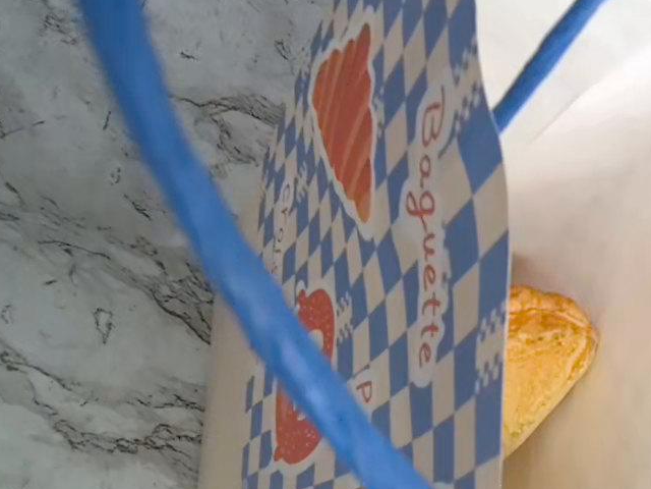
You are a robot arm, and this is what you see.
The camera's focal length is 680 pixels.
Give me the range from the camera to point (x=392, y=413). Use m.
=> 0.114
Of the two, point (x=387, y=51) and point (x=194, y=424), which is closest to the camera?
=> point (x=387, y=51)
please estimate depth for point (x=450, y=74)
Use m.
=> 0.117
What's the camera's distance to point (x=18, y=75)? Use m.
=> 0.384
